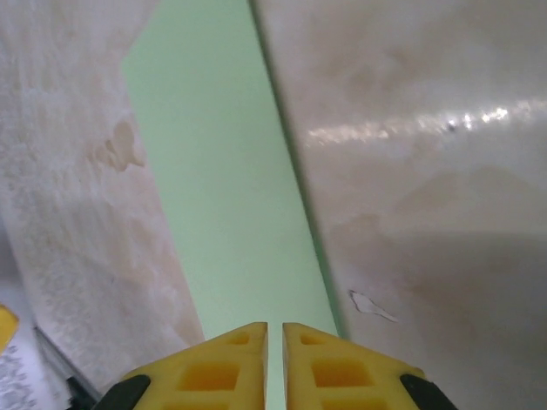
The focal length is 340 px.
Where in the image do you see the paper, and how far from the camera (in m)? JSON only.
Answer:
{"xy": [221, 189], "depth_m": 0.144}

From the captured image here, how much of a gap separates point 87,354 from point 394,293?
0.425 meters

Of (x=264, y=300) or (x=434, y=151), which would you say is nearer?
(x=434, y=151)

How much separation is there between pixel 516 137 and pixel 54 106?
0.959 feet

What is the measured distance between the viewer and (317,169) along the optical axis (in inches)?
4.28

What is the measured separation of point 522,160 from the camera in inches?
2.84

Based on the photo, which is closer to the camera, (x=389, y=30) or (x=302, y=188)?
(x=389, y=30)

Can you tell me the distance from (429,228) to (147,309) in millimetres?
206

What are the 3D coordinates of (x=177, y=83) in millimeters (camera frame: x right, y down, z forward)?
(-41, -52, 146)

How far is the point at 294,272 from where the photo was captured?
127 millimetres

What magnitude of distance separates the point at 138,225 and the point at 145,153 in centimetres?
5.2

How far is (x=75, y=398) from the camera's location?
0.486 m

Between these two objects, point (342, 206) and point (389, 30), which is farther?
point (342, 206)

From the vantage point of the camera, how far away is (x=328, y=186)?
0.107m

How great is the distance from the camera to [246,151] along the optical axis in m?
0.128

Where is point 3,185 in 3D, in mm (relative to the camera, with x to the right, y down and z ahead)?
(-392, -28, 491)

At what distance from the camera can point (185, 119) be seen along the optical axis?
5.86 inches

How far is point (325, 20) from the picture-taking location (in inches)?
3.70
